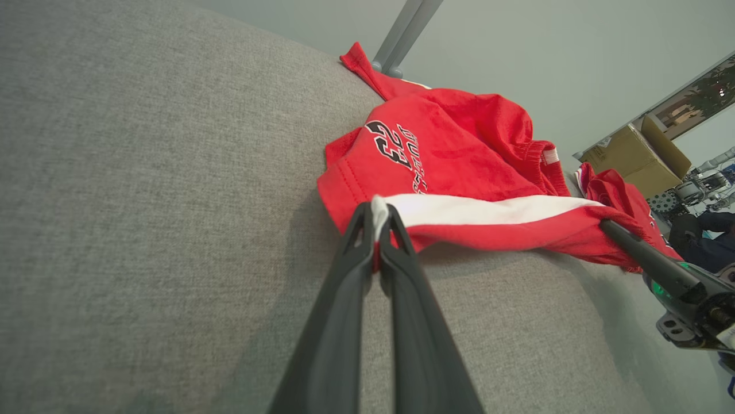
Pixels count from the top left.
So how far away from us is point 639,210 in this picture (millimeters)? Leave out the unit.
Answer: 349
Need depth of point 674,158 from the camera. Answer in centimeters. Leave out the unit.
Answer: 95.2
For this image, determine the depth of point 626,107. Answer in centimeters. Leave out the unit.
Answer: 80.5
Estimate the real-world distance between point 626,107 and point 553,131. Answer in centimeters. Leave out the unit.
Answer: 22.1
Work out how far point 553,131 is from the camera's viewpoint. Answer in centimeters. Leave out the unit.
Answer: 84.1
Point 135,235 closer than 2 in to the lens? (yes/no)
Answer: no
